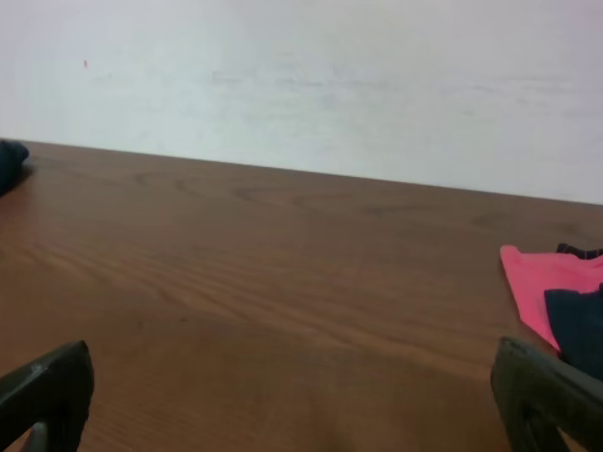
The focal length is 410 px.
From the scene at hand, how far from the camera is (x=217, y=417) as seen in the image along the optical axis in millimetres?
284

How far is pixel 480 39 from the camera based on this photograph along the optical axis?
1.636 ft

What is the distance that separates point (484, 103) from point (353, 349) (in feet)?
1.238

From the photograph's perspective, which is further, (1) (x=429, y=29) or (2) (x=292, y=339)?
(1) (x=429, y=29)

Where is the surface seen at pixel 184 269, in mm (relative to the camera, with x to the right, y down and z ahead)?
(-129, 47, 443)

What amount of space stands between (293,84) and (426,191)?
252 millimetres

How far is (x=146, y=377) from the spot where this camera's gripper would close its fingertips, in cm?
26.5

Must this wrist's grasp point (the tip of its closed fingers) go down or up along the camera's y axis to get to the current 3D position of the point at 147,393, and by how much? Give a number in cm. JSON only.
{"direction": "down", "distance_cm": 9.2}

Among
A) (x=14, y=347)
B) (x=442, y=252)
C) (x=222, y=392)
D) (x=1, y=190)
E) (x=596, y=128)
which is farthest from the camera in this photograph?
(x=1, y=190)

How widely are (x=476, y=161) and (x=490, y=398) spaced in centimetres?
36.3

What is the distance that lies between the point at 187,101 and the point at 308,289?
443mm

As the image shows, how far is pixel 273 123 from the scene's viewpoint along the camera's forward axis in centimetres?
65.1

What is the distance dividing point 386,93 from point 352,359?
386mm

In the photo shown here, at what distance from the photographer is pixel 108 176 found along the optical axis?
682mm

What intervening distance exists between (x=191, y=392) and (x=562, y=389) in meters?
0.281

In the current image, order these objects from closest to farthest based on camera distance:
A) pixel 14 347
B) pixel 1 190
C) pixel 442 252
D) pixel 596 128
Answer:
1. pixel 14 347
2. pixel 442 252
3. pixel 596 128
4. pixel 1 190

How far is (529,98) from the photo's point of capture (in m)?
0.510

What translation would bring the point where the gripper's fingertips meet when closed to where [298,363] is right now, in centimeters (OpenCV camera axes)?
(0.0, 7.5, 23.1)

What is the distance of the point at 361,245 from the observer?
474mm

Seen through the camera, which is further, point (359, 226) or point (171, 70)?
point (171, 70)

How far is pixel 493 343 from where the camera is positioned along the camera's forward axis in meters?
0.337

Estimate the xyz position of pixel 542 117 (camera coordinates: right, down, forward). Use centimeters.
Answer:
(30.0, -13.6, 51.4)

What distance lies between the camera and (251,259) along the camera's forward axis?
0.454 meters

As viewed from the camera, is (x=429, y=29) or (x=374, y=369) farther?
(x=429, y=29)

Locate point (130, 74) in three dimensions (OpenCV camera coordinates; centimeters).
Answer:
(-30.2, -26.7, 70.5)

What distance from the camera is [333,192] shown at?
1.962ft

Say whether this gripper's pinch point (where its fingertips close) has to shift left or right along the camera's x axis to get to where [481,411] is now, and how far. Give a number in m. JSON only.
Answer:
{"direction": "right", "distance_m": 0.127}
